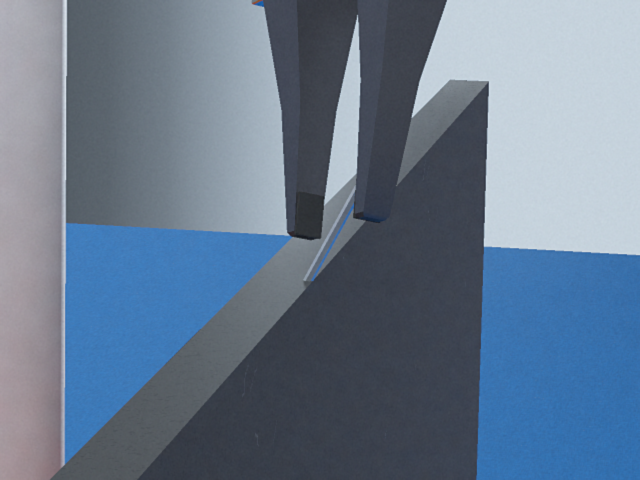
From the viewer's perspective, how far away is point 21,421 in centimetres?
109.4

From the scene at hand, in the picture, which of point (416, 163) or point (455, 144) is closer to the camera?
point (416, 163)

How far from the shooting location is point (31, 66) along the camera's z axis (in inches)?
41.67

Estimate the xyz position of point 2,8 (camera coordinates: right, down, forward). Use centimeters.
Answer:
(-13.7, -10.0, 105.1)

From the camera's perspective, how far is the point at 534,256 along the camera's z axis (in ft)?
18.106

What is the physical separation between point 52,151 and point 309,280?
315mm

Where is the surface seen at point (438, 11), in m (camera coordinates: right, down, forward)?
(0.037, -0.071, 0.758)

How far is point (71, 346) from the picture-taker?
464.6cm

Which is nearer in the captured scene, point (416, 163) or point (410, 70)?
point (410, 70)

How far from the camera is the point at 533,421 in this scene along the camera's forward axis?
4.193 m

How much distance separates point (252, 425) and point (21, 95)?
39.0 cm

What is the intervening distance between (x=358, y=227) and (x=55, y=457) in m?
0.291

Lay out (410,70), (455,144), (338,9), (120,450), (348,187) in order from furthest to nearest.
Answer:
(455,144) → (348,187) → (338,9) → (410,70) → (120,450)

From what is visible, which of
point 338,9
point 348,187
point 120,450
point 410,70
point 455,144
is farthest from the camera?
point 455,144

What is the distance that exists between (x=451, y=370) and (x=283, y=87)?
0.373 meters

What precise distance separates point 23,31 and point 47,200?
7.7 cm

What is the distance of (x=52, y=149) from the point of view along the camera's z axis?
1.073 meters

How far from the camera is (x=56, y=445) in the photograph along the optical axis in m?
1.107

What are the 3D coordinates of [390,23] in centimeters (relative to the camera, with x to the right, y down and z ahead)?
(2.2, -6.7, 75.1)

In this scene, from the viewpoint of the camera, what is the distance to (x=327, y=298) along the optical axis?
0.814 m

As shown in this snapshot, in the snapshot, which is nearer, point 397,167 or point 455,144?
point 397,167

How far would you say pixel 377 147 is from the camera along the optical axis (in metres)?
0.753

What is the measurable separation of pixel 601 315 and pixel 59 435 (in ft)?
12.865
